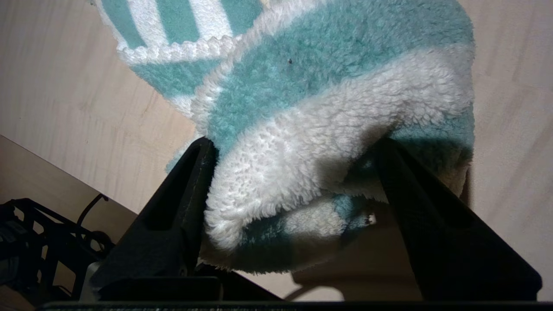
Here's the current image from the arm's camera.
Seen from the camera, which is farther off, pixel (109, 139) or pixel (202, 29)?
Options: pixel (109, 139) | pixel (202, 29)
pixel (109, 139)
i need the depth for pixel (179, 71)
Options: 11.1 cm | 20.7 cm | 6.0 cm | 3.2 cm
20.7 cm
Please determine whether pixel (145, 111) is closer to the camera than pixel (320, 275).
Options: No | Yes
No
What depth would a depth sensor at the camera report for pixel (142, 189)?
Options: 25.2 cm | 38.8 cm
25.2 cm
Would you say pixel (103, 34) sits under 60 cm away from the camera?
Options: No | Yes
Yes
